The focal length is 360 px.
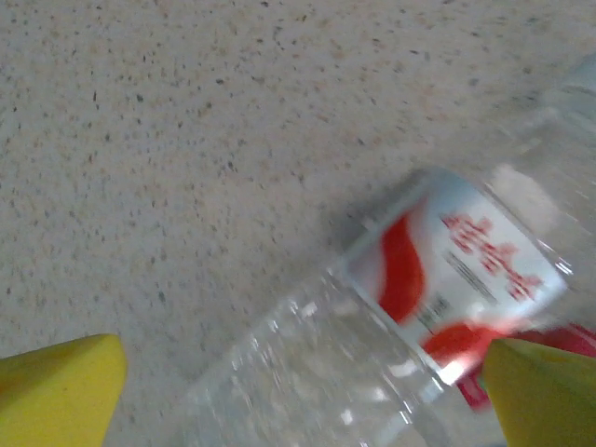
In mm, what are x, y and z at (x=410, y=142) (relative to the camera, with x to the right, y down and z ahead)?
(53, -38, 172)

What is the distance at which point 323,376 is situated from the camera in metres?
0.18

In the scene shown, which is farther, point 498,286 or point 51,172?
point 51,172

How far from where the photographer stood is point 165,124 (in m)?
0.19

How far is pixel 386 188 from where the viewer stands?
0.17m

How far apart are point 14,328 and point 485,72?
0.28 m

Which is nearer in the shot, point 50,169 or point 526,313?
point 526,313

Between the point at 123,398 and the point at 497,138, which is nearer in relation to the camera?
the point at 497,138

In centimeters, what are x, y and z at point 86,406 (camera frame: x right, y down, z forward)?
(-4.6, 4.0, 7.9)

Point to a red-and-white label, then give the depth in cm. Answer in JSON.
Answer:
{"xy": [456, 270], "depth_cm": 10.8}

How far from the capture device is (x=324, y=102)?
0.580 ft

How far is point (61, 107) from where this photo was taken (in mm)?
197

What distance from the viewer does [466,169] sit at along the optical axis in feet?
0.55

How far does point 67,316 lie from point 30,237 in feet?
0.16

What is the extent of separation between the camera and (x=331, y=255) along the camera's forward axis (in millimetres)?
178

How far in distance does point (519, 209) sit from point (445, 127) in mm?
51

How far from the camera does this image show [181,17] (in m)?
0.19

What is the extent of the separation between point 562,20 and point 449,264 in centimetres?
13.7
